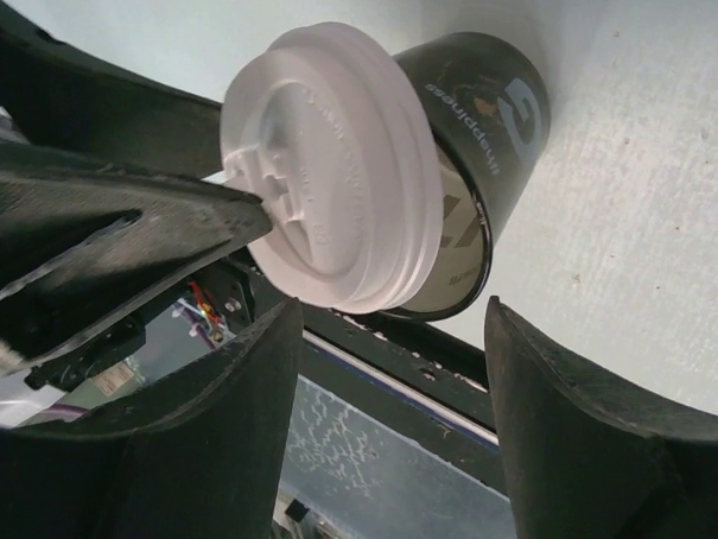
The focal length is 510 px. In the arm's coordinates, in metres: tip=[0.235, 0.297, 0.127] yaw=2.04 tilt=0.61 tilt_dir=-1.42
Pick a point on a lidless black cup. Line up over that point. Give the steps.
Lidless black cup: pixel (475, 78)
Where the gripper would land: (398, 305)
Error right in the picture ~ -0.010 m, after correcting for the viewing angle (in raw pixels, the point is right of the landing spot)
Error up in the picture ~ 0.047 m
Picture right, in the arm's axes = (cos(yaw), sin(yaw)) = (cos(2.04), sin(2.04)) = (-0.452, 0.892)
Picture up, in the arm's axes = (-sin(yaw), cos(yaw)) = (-0.892, -0.452)
Move = error right * picture right + error up * picture up = -0.010 * (-0.452, 0.892) + 0.047 * (-0.892, -0.452) = (-0.037, -0.030) m
Goal = tip + move = (0.235, 0.297) + (-0.037, -0.030) = (0.198, 0.267) m
Length of the move = sqrt((-0.037)**2 + (-0.030)**2) = 0.048 m
Already lined up (within 0.02 m)? 0.048 >= 0.02, so no
